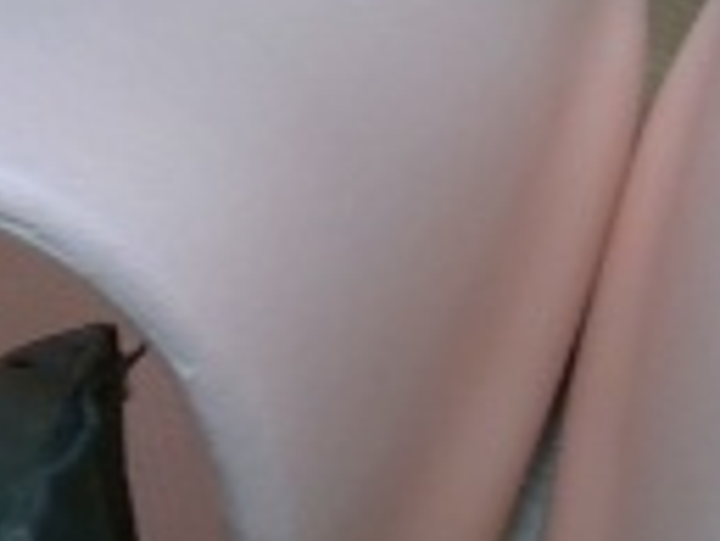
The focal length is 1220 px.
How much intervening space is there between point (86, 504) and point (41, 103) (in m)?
0.027

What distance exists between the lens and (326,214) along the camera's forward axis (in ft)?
0.277

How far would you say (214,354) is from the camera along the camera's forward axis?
7.3 centimetres

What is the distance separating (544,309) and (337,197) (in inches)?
1.94

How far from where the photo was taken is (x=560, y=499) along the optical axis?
127 millimetres

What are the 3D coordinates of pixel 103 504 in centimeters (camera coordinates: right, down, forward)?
(-1.9, 1.7, 8.7)

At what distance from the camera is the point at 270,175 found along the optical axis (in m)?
0.081

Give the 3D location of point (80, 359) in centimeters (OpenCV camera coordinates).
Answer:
(-2.1, 0.7, 9.1)

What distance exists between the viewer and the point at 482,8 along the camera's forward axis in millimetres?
116

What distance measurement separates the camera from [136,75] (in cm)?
8.0

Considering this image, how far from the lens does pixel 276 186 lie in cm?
8.2

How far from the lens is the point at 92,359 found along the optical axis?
9.2 cm

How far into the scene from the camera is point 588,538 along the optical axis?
118mm

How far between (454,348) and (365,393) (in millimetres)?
17

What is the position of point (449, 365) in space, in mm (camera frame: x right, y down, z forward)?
(7, 8, 101)
